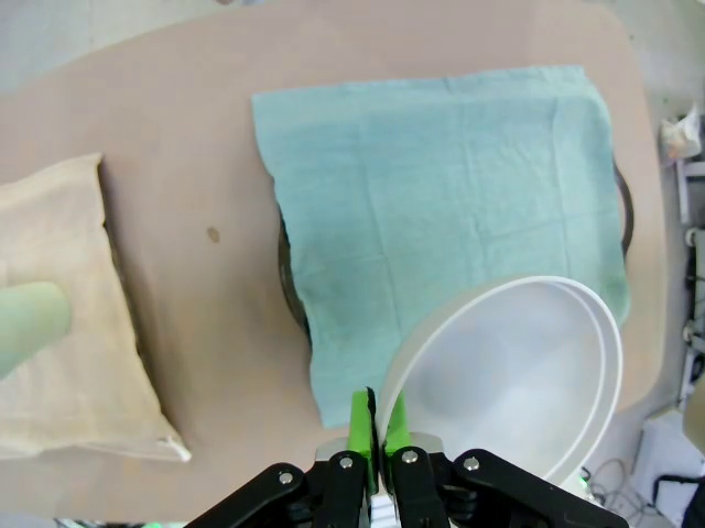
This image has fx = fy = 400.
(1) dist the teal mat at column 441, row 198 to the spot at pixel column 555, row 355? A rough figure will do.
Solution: 0.28 m
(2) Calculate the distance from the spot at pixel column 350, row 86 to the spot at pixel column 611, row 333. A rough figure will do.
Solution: 0.35 m
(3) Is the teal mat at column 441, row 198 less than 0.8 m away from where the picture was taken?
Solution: Yes
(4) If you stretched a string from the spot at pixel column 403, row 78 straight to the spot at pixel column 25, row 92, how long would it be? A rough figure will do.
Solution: 0.43 m
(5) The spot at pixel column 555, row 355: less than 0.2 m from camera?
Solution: Yes
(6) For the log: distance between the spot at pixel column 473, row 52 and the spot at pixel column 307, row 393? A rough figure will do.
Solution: 0.45 m
